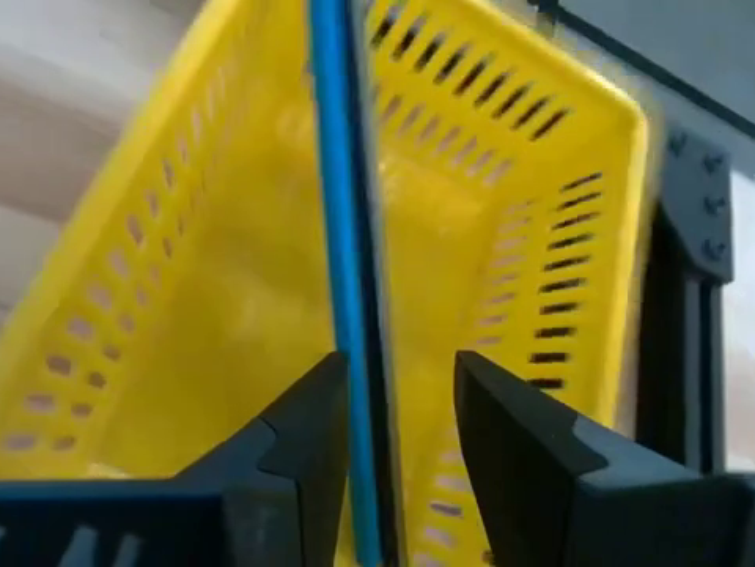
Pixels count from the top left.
Prompt: Is the yellow bin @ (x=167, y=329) less than 0.027 meters away from the gripper tips or not?
Response: no

